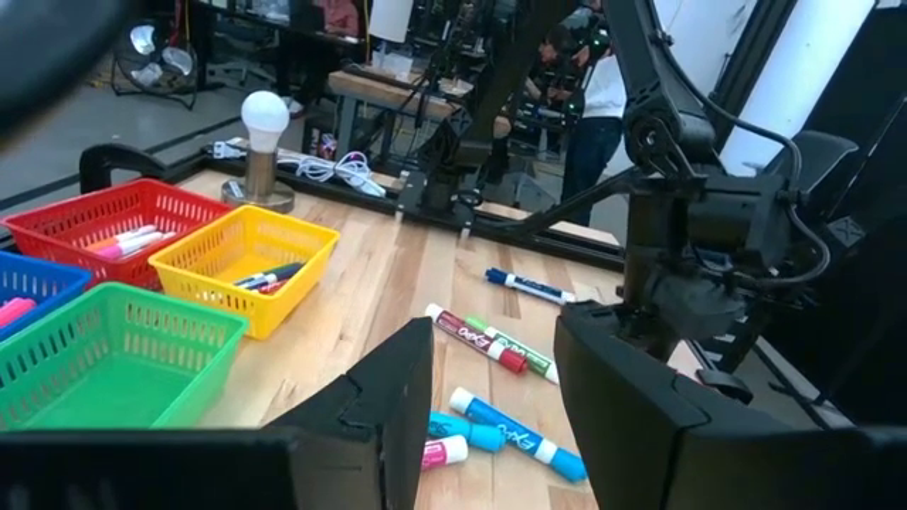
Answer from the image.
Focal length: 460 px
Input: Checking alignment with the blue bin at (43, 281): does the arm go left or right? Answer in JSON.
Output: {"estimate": "left"}
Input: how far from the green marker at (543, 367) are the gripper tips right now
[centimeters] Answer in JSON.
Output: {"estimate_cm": 37.0}
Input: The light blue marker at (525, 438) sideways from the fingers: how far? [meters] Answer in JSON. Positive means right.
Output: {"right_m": 0.043}
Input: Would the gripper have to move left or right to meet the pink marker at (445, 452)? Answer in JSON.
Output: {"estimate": "left"}
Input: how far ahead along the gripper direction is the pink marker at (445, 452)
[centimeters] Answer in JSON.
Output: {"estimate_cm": 16.9}
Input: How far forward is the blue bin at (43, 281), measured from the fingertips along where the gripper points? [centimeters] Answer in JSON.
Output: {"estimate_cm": 21.5}
